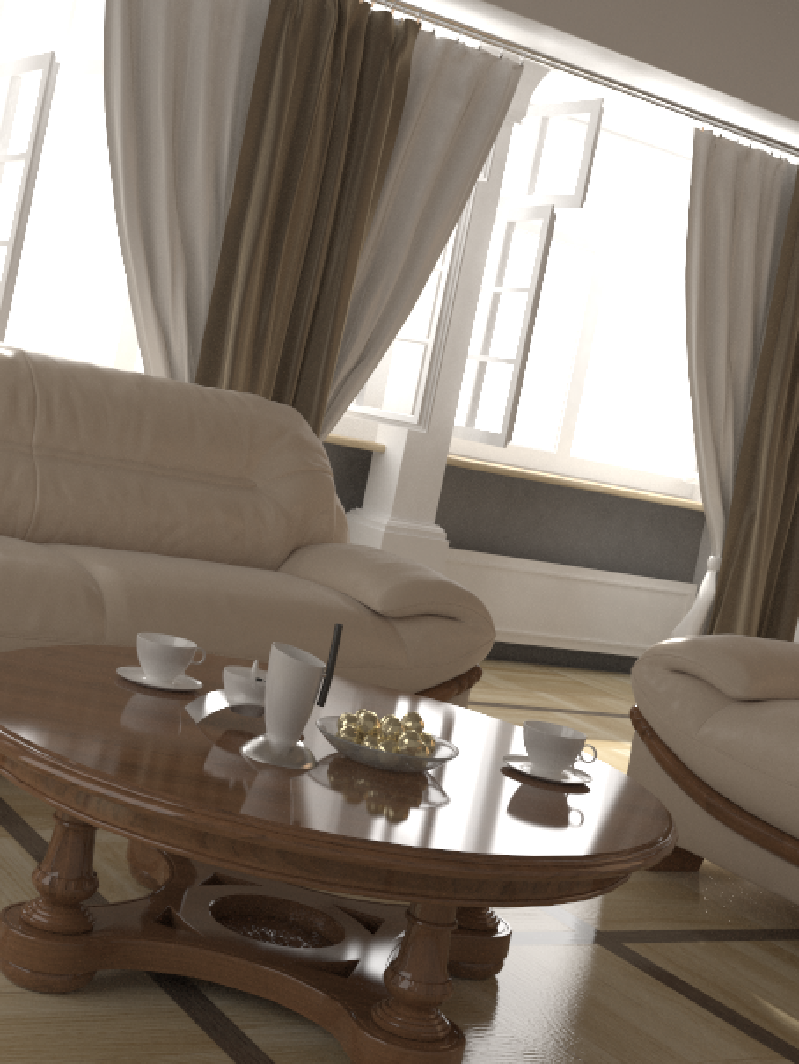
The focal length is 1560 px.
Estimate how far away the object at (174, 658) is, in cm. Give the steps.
Opposite edges: (137, 657), (204, 657)
Physical size ≈ 11.4 cm
Size in pixels = 204 - 137 = 67 px
Distance = focal length · physical size / size in pixels = 1560 · 11.4 / 67 = 265.4 cm
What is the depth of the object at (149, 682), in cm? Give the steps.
Opposite edges: (117, 674), (202, 686)
Physical size ≈ 14.8 cm
Size in pixels = √((202 - 117)² + (686 - 674)²) = 86 px
Distance = focal length · physical size / size in pixels = 1560 · 14.8 / 86 = 268.5 cm
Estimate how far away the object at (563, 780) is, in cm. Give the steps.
Opposite edges: (502, 763), (588, 783)
Physical size ≈ 14.5 cm
Size in pixels = √((588 - 502)² + (783 - 763)²) = 88 px
Distance = focal length · physical size / size in pixels = 1560 · 14.5 / 88 = 257.0 cm
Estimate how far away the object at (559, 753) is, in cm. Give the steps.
Opposite edges: (524, 744), (587, 744)
Physical size ≈ 10.3 cm
Size in pixels = 587 - 524 = 63 px
Distance = focal length · physical size / size in pixels = 1560 · 10.3 / 63 = 255.0 cm
